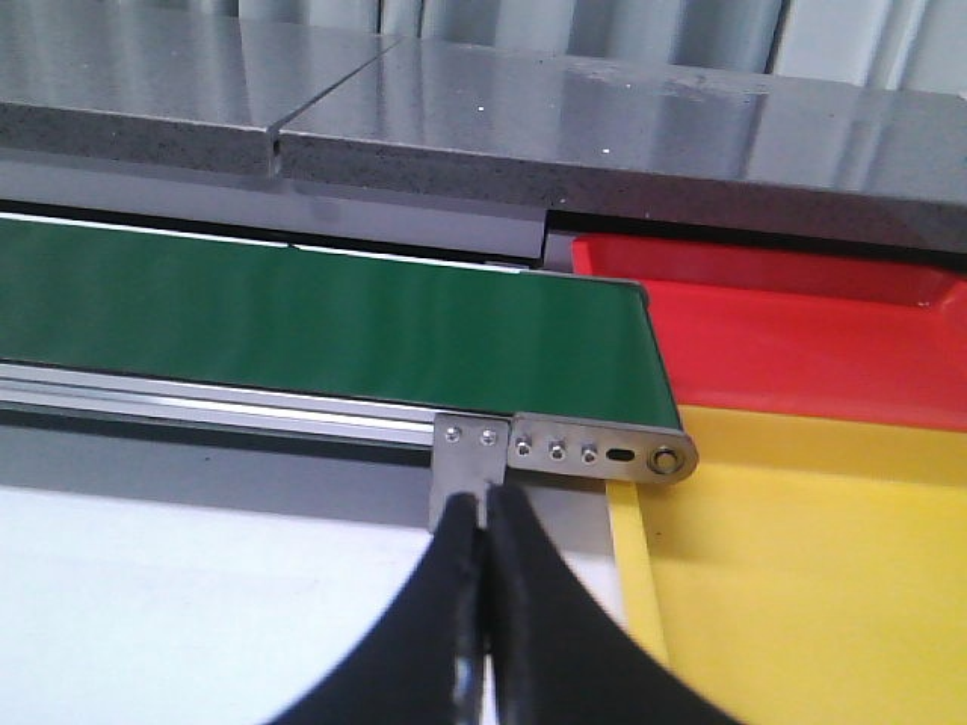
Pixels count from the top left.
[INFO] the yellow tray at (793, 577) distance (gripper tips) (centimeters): 27.9
